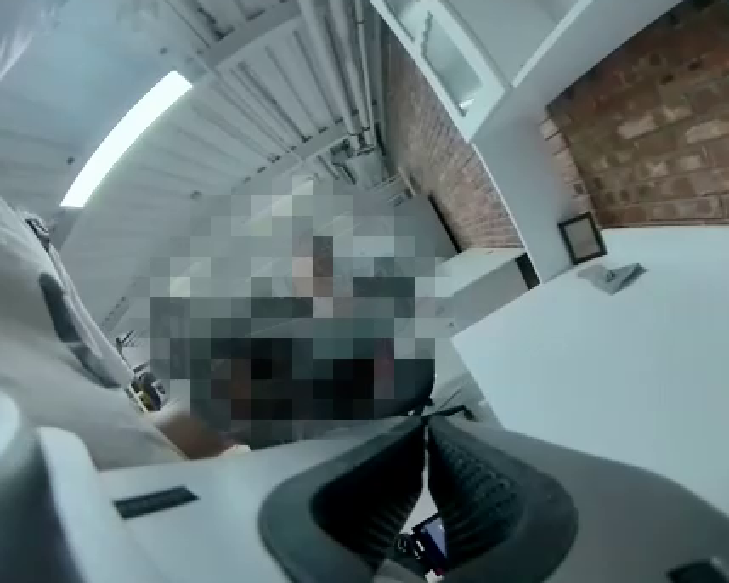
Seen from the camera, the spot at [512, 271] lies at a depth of 1.27 meters.
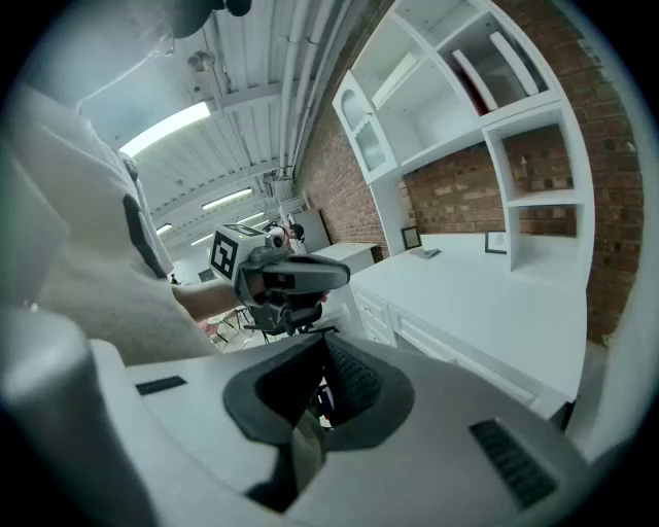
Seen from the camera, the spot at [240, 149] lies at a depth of 2.24 meters.
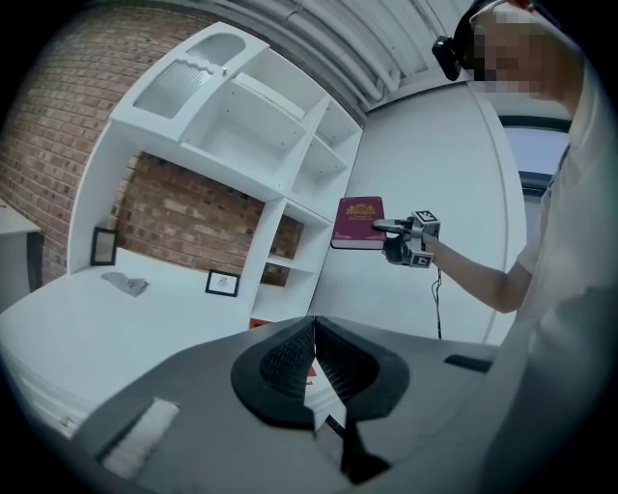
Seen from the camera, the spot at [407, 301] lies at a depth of 0.67 meters.
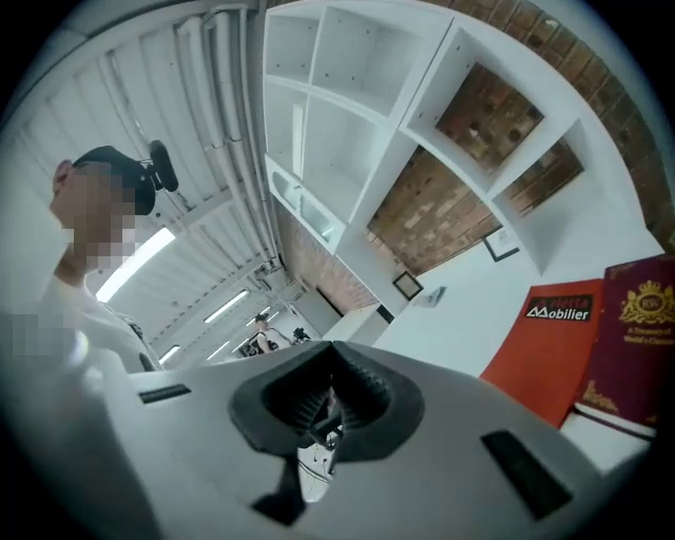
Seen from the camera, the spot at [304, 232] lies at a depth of 1.92 meters.
